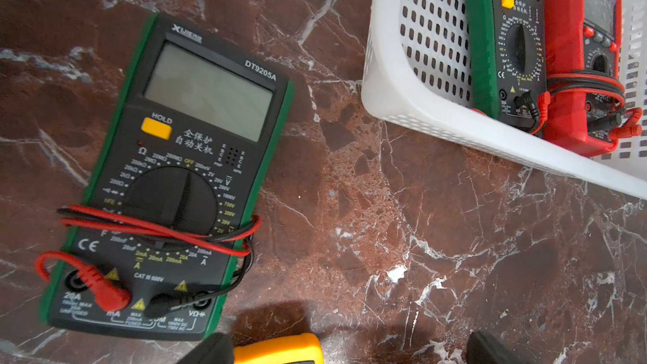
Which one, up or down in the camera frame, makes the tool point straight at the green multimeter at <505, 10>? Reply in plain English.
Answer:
That's a move up.
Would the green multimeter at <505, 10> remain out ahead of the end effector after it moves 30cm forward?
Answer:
No
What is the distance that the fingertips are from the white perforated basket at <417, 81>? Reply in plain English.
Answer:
11cm from the fingertips.
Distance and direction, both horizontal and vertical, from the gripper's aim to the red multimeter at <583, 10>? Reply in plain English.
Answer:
Correction is 23cm to the right and 14cm up.
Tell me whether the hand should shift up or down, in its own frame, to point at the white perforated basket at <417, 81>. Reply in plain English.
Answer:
The gripper should go up.
